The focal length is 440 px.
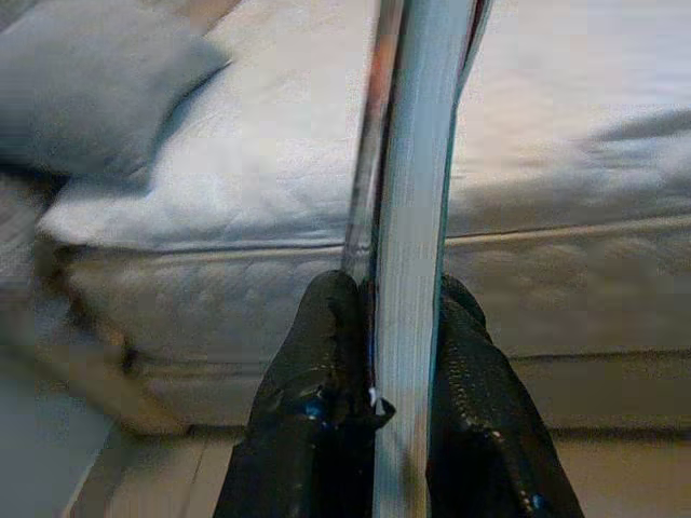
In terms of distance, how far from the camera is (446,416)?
0.060 metres

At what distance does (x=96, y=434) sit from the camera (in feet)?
2.981

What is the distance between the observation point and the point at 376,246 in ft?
0.220

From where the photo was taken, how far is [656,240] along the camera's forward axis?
493 millimetres

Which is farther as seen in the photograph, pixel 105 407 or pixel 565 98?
pixel 105 407

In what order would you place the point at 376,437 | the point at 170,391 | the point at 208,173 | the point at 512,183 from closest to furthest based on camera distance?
the point at 376,437 < the point at 512,183 < the point at 208,173 < the point at 170,391

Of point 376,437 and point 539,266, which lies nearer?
point 376,437

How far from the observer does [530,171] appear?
47.2cm

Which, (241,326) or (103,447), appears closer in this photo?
(241,326)

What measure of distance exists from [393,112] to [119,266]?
2.078ft

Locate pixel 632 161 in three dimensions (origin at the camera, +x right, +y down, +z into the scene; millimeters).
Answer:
(300, -99, 457)

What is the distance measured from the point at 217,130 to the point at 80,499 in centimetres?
77.8

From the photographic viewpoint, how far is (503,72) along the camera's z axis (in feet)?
1.906

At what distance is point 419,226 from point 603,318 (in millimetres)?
621

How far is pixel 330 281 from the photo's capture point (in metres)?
0.086

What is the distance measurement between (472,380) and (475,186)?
45.4 centimetres

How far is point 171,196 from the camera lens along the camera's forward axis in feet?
1.886

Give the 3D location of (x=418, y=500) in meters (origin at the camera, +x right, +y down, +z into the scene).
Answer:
(0.011, 0.037, 0.067)

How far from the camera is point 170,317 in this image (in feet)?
2.194

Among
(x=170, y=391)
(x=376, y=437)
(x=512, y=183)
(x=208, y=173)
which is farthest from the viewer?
(x=170, y=391)

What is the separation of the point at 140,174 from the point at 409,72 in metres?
0.590

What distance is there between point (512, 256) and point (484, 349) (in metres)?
0.491

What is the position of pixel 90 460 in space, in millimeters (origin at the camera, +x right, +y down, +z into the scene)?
(-521, 417, 892)
